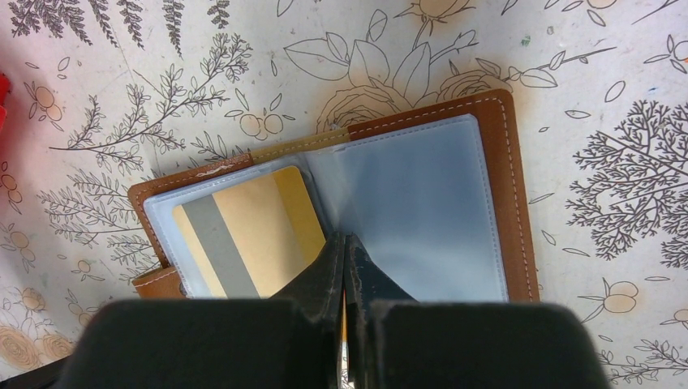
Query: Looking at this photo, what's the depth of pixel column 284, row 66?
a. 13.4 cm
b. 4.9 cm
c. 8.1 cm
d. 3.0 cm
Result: a. 13.4 cm
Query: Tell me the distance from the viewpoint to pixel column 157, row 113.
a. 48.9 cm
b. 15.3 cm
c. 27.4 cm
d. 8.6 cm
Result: b. 15.3 cm
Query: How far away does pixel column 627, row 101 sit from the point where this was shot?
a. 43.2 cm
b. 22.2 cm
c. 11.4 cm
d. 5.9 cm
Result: c. 11.4 cm
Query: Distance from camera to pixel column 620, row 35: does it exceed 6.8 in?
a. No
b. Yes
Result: a. No
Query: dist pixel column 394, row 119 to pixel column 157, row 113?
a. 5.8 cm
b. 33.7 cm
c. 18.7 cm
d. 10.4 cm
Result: d. 10.4 cm
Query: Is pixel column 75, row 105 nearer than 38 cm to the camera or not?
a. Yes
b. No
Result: a. Yes
